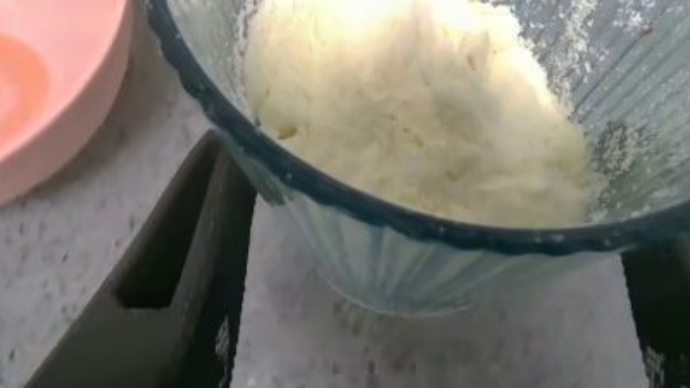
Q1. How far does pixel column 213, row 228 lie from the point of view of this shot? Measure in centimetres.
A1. Roughly 9.2 cm from the viewpoint.

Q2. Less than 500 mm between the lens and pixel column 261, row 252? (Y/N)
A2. Y

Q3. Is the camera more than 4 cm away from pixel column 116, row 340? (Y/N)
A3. Y

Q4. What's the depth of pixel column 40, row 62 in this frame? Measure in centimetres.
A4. Maybe 23.7 cm.

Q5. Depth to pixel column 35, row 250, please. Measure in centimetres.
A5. About 21.9 cm from the camera.

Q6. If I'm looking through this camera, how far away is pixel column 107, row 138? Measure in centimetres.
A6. Pixel column 107, row 138 sits about 23.7 cm away.

